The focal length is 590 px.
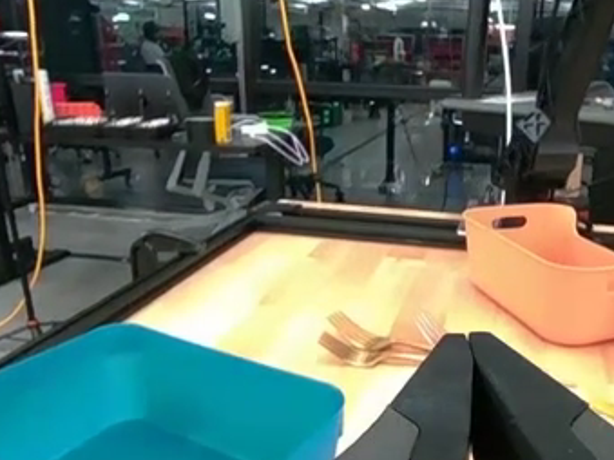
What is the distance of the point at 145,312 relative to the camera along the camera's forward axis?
23.32 inches

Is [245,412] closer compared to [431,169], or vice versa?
[245,412]

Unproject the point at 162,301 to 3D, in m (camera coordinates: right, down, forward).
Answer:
(-0.141, 0.072, 0.615)

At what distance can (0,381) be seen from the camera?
35.5cm

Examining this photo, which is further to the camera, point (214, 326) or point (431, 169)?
point (431, 169)

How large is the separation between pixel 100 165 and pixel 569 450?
4104 millimetres

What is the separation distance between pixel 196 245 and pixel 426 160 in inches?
126.70

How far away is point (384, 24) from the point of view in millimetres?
3607

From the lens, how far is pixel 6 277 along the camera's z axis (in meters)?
2.974

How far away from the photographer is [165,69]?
9.873ft

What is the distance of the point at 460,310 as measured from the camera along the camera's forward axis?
0.569 m

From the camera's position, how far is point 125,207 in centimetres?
392.7

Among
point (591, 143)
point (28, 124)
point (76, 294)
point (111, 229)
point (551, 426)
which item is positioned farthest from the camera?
point (111, 229)

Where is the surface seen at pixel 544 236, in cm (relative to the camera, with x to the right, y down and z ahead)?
(27.3, 0.7, 64.3)

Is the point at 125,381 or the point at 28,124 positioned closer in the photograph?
the point at 125,381

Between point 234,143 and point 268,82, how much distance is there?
159.3 centimetres

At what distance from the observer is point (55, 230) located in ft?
12.144

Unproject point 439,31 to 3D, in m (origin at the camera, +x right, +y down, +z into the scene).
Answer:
(0.810, -1.211, 3.537)

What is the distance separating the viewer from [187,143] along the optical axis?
2.180 meters

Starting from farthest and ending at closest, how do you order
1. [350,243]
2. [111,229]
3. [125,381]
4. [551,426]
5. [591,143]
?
1. [111,229]
2. [591,143]
3. [350,243]
4. [125,381]
5. [551,426]

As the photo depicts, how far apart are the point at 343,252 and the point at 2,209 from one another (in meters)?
2.508

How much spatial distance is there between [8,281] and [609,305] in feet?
9.875

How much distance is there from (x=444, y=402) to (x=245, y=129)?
2208mm
